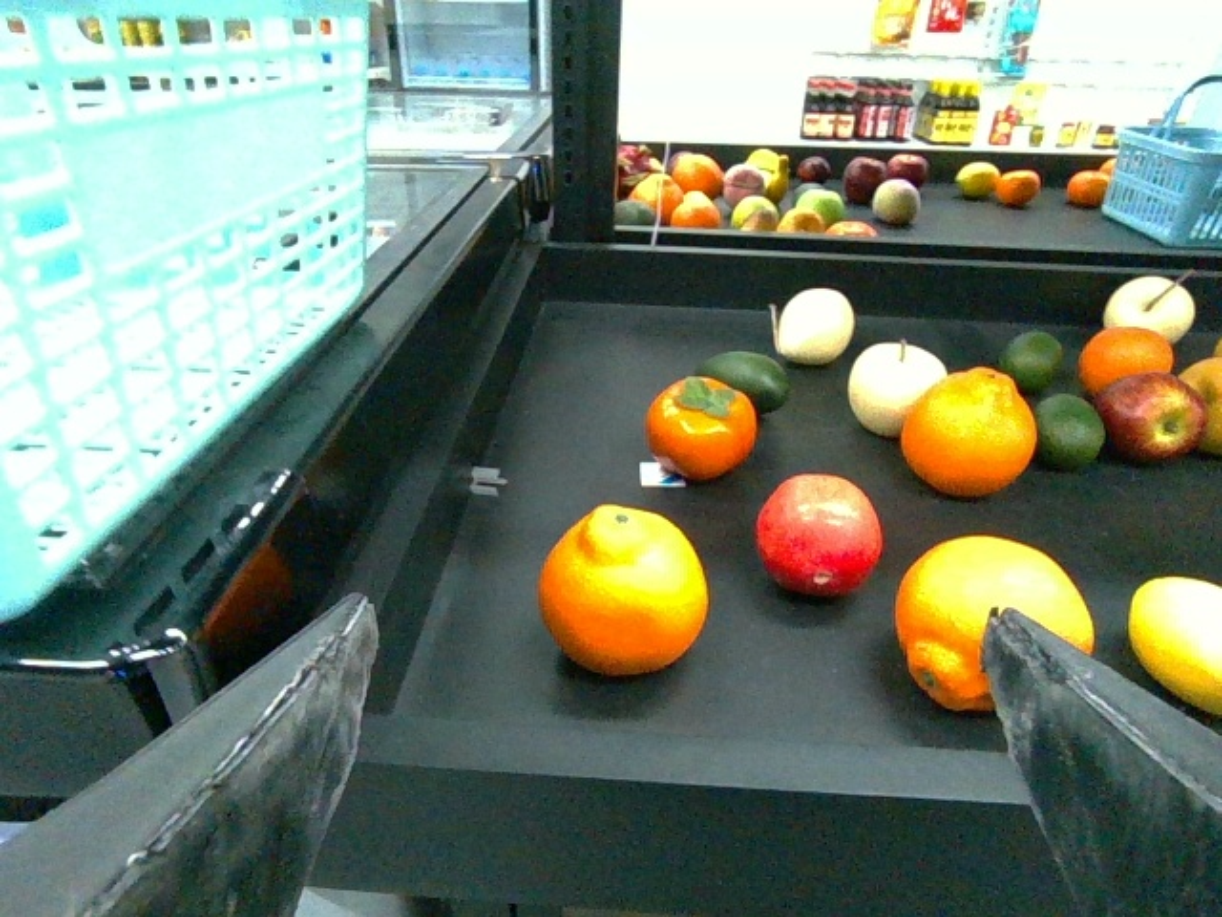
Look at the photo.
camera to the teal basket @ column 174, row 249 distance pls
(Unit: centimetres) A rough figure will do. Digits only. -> 27
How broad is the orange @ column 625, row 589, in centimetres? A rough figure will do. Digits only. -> 9
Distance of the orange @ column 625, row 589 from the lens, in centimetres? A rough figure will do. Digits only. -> 40
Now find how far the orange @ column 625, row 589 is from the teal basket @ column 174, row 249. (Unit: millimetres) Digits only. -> 253
